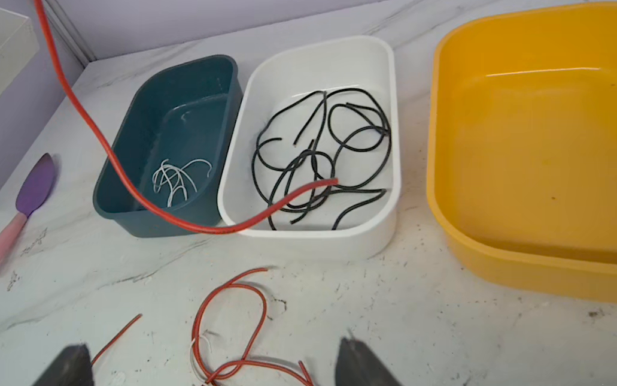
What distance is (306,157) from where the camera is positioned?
1.537 feet

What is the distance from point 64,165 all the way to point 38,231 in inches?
4.72

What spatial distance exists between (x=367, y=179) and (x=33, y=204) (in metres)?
0.49

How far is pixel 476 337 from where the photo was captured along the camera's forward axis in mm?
343

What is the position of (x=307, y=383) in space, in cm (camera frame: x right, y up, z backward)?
(-0.5, -13.5, -34.3)

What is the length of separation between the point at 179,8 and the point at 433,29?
1.427 feet

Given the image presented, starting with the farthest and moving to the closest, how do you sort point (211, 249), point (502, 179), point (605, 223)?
point (211, 249) → point (502, 179) → point (605, 223)

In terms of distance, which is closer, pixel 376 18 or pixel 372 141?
pixel 372 141

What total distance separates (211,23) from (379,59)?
387 millimetres

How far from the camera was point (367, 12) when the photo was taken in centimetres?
60.0

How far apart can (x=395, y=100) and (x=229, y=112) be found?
0.18 metres

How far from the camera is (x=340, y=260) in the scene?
395mm

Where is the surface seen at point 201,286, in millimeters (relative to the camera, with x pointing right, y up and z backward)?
(-111, -88, -414)

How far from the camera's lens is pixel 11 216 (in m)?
0.56

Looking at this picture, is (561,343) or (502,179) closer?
(561,343)

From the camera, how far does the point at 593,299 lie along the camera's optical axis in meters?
0.33

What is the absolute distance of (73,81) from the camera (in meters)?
0.78

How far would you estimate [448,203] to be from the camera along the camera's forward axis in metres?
0.39

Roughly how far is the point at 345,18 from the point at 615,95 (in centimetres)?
32.0

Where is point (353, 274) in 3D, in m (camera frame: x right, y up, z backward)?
(0.034, -0.064, -0.388)

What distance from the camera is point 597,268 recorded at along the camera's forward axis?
0.943 feet

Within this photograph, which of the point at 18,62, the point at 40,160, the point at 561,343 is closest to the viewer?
the point at 561,343

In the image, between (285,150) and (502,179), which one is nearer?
(502,179)
